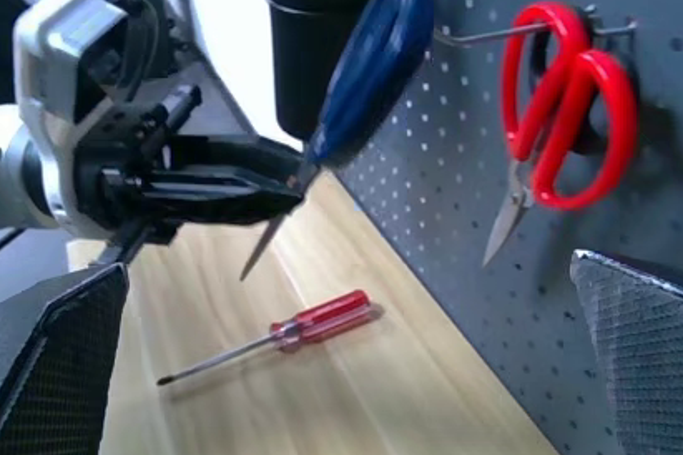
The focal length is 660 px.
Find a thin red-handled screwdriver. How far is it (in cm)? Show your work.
Location: (276, 332)
Opposite edges: (157, 384), (373, 302)
Size in the image = sqrt((373 - 157)^2 + (384 - 302)^2) = 231 px
True size ≈ 18.1 cm
Depth = focal length * true size / size in the image = 660 * 18.1 / 231 = 51.7 cm
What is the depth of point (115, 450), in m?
0.439
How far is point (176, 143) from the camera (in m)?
0.350
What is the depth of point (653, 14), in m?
0.262
